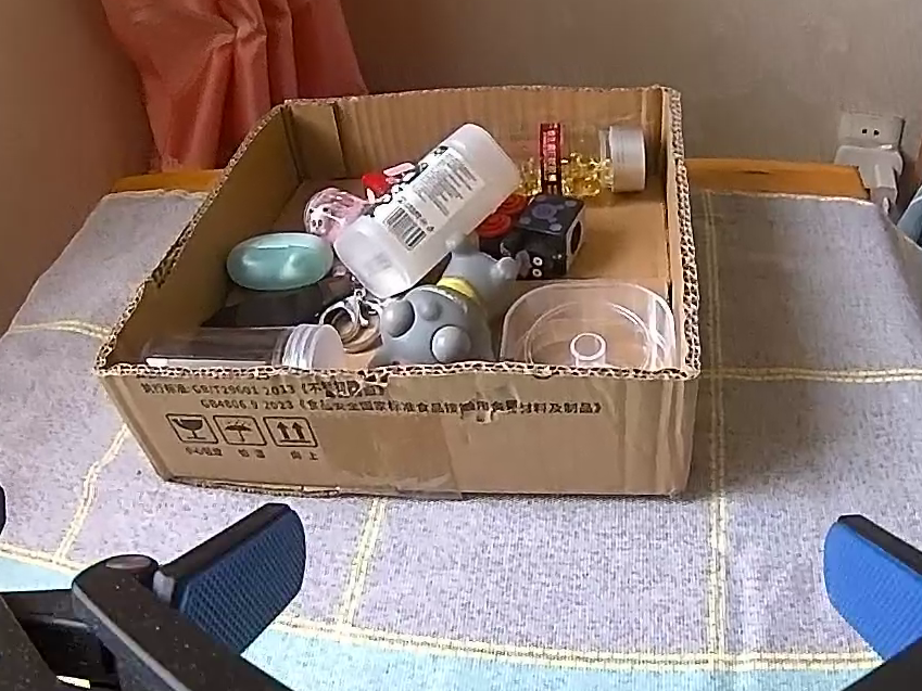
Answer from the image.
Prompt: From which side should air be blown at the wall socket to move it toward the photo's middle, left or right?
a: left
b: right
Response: b

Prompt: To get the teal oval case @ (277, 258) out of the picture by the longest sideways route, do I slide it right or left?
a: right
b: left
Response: a

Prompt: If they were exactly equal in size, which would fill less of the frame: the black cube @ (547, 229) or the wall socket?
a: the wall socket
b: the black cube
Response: a

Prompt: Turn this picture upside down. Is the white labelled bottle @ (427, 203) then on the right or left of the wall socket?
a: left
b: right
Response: b

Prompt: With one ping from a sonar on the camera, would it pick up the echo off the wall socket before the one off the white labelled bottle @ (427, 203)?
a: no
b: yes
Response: a

